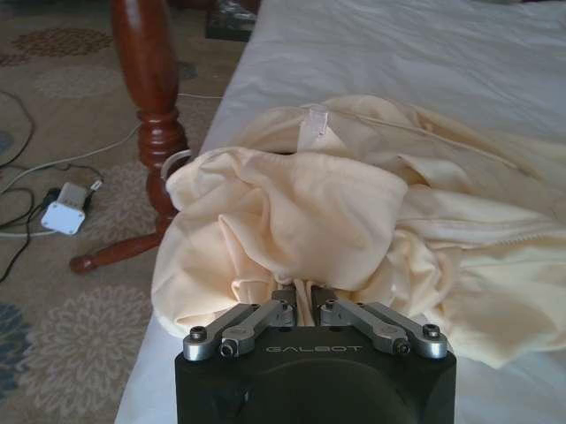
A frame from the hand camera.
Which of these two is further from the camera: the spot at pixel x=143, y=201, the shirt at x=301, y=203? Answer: the spot at pixel x=143, y=201
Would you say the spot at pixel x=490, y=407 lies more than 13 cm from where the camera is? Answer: yes
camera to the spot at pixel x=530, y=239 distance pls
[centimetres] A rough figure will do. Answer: 30 cm
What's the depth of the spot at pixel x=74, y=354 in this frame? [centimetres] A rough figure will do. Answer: 90 cm
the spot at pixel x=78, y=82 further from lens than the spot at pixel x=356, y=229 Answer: yes
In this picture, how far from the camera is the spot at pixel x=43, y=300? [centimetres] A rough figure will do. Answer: 99 cm
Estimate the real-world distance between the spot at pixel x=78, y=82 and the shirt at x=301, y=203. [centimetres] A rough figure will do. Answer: 210 cm
